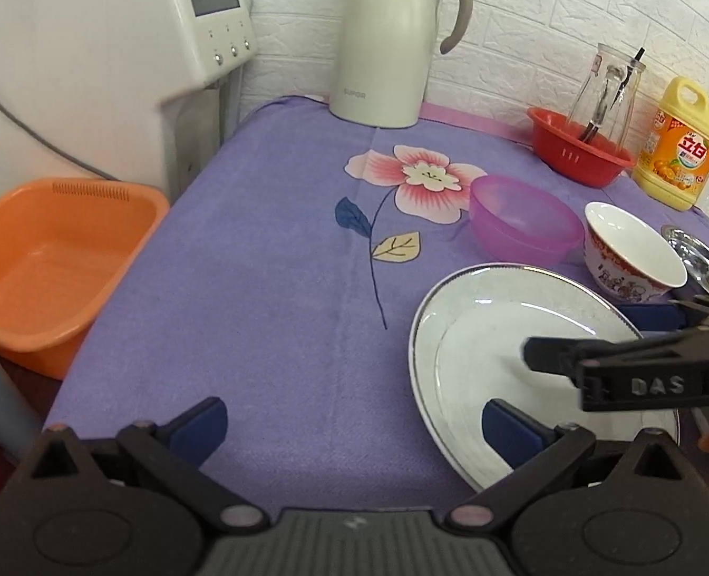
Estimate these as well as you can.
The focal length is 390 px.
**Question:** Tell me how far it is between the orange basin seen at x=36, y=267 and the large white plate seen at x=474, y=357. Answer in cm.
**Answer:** 60.3 cm

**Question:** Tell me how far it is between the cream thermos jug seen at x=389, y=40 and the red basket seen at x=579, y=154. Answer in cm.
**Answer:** 28.8 cm

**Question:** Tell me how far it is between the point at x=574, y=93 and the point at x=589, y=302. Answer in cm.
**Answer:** 51.2 cm

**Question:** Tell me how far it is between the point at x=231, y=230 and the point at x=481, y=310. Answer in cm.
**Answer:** 18.4 cm

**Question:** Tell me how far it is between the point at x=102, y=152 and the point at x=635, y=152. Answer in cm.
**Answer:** 89.3 cm

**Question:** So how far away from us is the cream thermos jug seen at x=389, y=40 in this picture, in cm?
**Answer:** 41.9 cm

